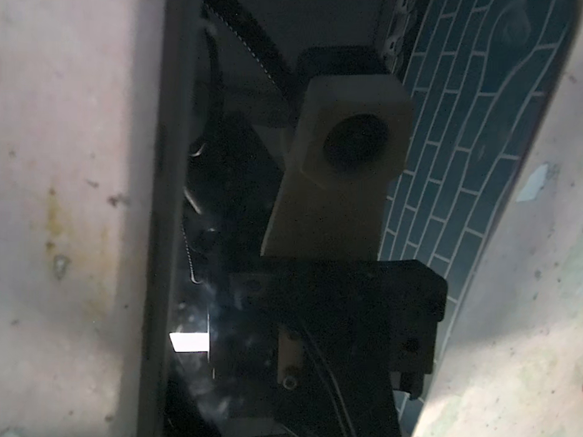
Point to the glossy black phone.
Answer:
[345,25]

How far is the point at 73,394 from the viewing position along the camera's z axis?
0.065 meters

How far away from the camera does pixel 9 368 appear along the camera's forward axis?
0.057 meters

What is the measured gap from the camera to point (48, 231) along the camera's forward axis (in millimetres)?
55

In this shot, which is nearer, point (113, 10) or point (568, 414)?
point (113, 10)

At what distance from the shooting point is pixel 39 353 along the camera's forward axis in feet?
0.194

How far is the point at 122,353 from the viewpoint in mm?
70

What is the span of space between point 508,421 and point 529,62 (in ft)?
0.530

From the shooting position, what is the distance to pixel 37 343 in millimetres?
59

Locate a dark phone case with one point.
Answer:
(161, 250)

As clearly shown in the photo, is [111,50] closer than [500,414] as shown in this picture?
Yes

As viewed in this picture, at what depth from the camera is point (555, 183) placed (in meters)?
0.148

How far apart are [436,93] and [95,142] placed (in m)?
0.069

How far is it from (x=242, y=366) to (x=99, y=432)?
1.19 inches

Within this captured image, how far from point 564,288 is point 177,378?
0.524 ft

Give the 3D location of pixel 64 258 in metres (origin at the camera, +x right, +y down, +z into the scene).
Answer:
(-0.035, 0.006, 0.058)

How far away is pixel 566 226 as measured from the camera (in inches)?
6.42

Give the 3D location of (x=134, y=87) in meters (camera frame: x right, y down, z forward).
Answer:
(-0.023, -0.017, 0.059)

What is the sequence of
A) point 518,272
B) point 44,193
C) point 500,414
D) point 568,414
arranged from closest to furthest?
point 44,193
point 518,272
point 500,414
point 568,414
